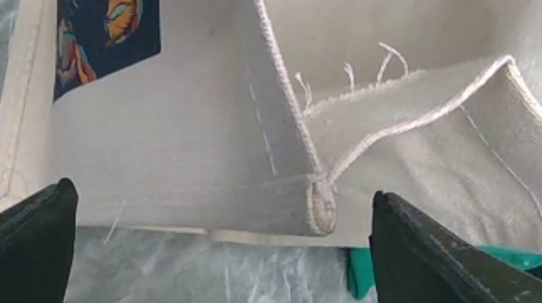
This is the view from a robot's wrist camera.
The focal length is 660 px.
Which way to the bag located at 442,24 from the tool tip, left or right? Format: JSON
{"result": "right"}
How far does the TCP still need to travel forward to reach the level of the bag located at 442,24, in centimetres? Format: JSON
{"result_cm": 14.6}
